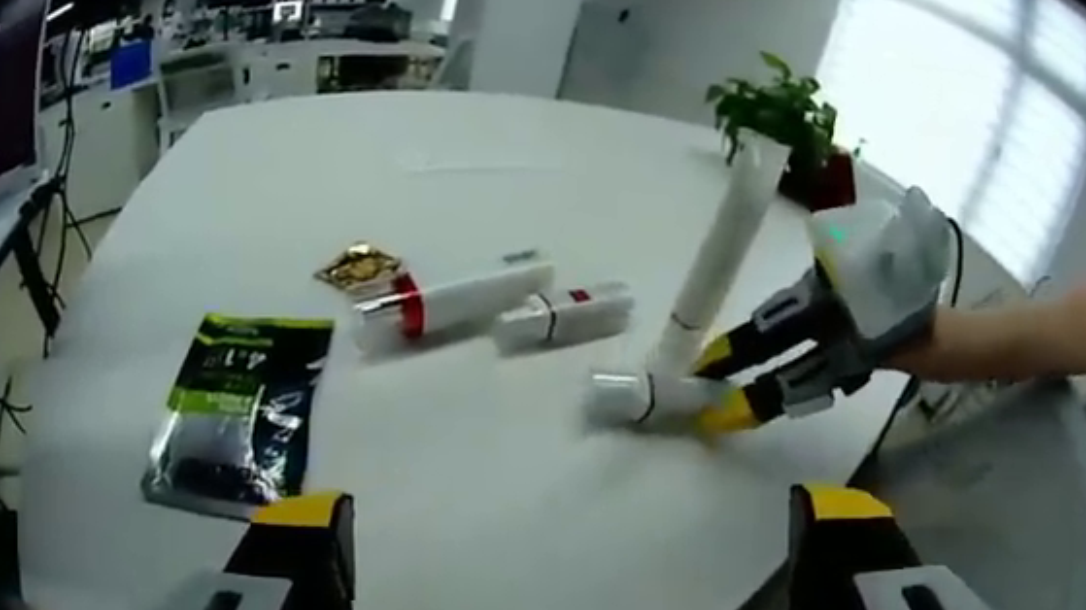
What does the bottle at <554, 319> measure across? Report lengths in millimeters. Something like 41 mm.
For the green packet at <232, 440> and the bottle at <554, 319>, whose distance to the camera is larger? The bottle, I'd say.
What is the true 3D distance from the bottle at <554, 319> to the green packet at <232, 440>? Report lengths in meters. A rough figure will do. Looks like 0.24 m.
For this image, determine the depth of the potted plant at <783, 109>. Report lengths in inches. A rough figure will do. The potted plant at <783, 109> sits about 32 in away.
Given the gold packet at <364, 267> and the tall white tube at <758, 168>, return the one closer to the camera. The tall white tube is closer.
